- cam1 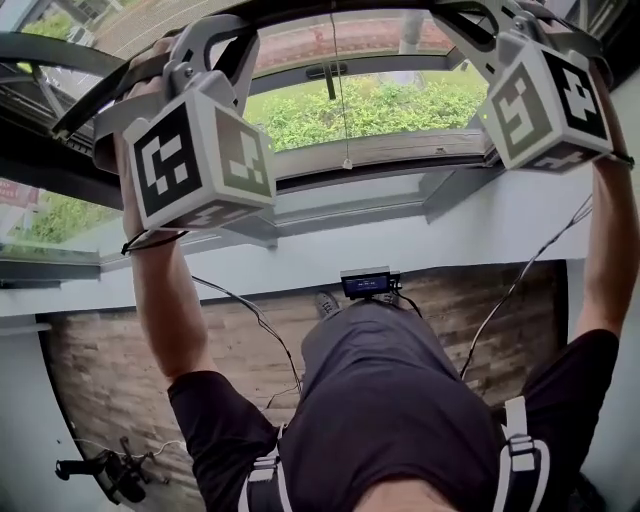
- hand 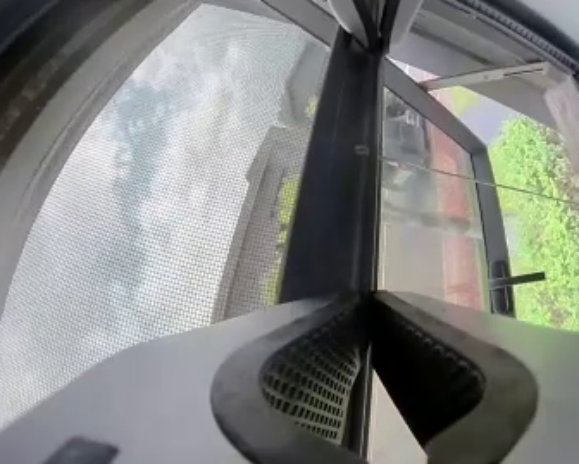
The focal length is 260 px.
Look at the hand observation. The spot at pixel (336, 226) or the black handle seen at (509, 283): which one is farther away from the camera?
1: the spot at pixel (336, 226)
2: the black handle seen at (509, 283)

2

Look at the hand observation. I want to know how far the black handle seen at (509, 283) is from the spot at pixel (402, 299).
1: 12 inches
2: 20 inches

2

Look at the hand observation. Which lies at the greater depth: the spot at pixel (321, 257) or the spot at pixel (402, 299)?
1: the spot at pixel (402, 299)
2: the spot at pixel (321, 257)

2

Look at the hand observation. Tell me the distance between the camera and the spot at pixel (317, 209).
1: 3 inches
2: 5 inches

2

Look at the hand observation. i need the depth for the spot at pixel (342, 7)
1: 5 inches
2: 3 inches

1

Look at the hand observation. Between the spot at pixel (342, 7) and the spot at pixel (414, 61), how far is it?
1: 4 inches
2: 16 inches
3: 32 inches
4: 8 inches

2

